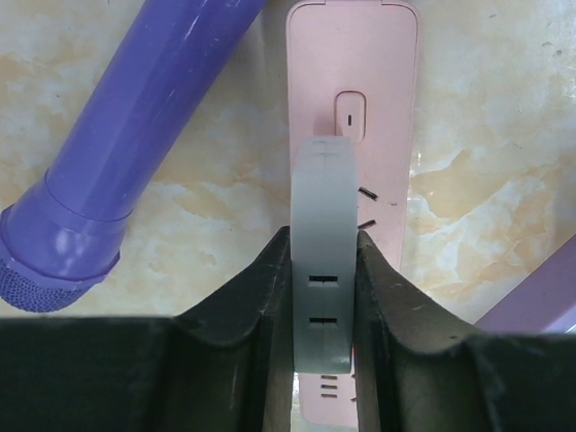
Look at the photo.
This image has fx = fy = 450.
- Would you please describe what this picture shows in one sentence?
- A dark gripper holds a pale grey object with two slots over a pink power strip on a marbled beige surface, with a purple microphone-shaped object on the left and another purple object at the lower right.
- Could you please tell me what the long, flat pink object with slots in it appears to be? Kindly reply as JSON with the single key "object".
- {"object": "power strip"}
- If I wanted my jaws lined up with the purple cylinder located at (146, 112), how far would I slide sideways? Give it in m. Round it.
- Left by 0.06 m
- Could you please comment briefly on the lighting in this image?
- The scene is lit well enough to see the objects clearly, with soft shadows on the surface.
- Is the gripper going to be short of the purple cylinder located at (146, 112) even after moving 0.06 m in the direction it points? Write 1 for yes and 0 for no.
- 0
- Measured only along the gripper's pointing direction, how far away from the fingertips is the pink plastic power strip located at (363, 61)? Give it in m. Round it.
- Approximately 0.04 m
